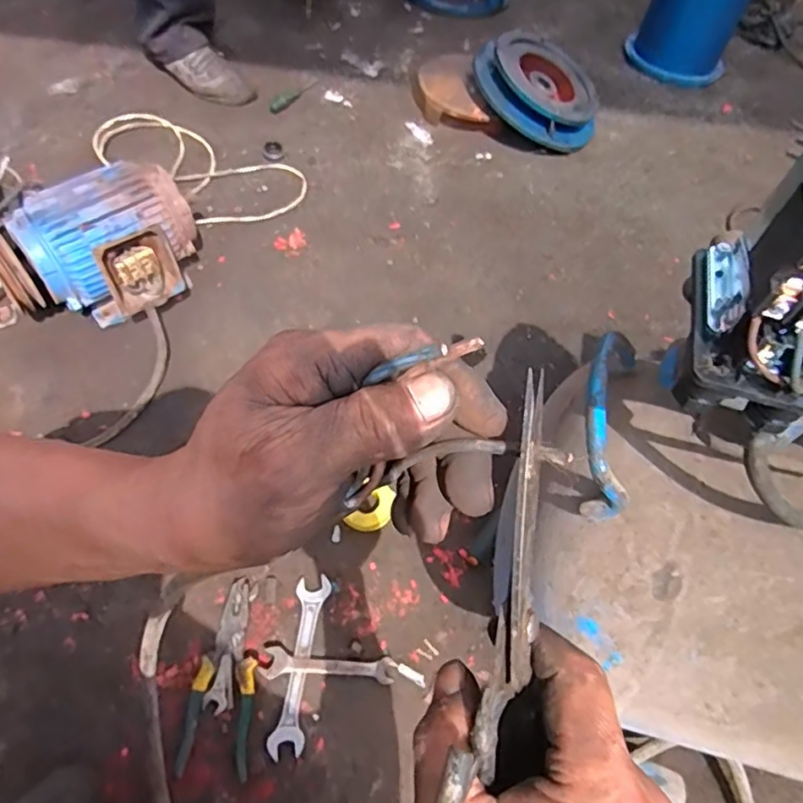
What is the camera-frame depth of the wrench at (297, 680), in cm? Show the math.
Edge pixels: (304, 578), (272, 759)
True size parallel to the image plane ≈ 20.7 cm
Apparent size = √((304 - 272)² + (759 - 578)²) = 184 px
Focal length ≈ 600 px
Depth = focal length × true size / apparent size = 600 × 20.7 / 184 = 67.5 cm
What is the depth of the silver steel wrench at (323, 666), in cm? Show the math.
Edge pixels: (258, 669), (397, 675)
True size parallel to the image plane ≈ 15.6 cm
Apparent size = √((397 - 258)² + (675 - 669)²) = 139 px
Depth = focal length × true size / apparent size = 600 × 15.6 / 139 = 67.3 cm
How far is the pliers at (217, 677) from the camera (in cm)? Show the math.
Edge pixels: (231, 584), (183, 773)
True size parallel to the image plane ≈ 21.3 cm
Apparent size = √((231 - 183)² + (773 - 584)²) = 195 px
Depth = focal length × true size / apparent size = 600 × 21.3 / 195 = 65.5 cm
